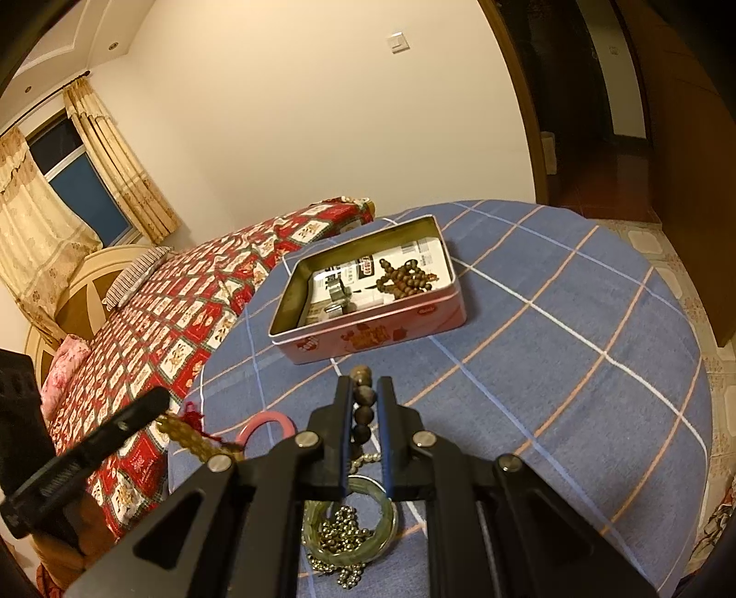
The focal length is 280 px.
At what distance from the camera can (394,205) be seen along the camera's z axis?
5.140 ft

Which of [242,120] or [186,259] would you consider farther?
[242,120]

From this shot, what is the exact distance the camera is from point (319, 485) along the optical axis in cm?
6.4

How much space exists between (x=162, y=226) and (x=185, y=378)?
2.023 metres

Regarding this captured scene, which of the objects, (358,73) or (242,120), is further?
(242,120)

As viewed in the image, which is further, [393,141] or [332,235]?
[393,141]

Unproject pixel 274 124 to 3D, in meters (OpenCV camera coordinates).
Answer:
(-0.526, -1.175, 1.402)

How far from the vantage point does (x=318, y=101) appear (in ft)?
3.941

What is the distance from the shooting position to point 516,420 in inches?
6.58

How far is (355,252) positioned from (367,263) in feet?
0.071

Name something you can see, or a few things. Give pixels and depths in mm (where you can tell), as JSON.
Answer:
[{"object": "brown bead bracelet", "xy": [364, 407]}, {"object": "open pink tin", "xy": [368, 334], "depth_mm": 266}, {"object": "blue checked cloth", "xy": [575, 368], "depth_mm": 166}, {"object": "green bangle", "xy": [350, 529]}]

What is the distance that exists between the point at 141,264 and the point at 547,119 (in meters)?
3.521

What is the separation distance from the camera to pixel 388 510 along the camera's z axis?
0.148m

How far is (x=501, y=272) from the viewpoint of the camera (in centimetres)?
27.3

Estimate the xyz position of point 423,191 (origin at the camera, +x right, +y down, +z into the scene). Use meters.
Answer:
(0.350, -0.674, 1.418)

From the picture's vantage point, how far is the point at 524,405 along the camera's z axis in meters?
0.171

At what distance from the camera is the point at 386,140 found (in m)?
1.265

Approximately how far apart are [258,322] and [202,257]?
74.6 centimetres
